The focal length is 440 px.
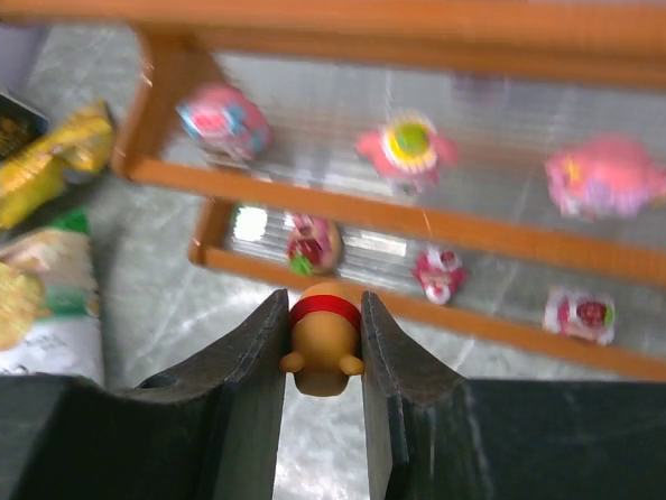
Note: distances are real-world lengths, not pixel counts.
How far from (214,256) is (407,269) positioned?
7.96 inches

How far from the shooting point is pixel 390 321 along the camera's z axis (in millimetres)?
114

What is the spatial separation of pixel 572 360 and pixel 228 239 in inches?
14.23

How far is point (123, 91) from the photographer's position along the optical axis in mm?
607

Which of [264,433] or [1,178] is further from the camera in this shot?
[1,178]

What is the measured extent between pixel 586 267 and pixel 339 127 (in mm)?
189

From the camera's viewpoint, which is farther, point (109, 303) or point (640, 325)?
point (109, 303)

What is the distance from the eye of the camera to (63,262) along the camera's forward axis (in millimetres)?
475

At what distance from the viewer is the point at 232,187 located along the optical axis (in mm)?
327

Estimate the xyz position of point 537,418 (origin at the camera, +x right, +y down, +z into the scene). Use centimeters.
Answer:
(1.5, 1.2, 3.2)

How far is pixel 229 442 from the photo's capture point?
2.64 inches

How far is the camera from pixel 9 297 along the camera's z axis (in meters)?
0.446

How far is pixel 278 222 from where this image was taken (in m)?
0.489

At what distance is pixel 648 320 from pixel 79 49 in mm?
795

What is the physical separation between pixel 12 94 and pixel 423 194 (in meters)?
0.594

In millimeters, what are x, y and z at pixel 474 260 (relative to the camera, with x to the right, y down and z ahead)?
(137, 10, 424)

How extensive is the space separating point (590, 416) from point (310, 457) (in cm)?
42.9

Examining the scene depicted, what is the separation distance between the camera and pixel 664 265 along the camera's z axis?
23.9cm

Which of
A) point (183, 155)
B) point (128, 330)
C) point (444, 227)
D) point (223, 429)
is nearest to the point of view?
point (223, 429)

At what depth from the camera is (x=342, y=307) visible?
0.132m

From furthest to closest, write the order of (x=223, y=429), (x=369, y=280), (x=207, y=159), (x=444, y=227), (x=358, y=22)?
(x=369, y=280), (x=207, y=159), (x=444, y=227), (x=358, y=22), (x=223, y=429)

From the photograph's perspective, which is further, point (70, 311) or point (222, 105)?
point (70, 311)

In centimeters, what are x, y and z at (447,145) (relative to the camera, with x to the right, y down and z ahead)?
(6.6, -6.0, 25.0)
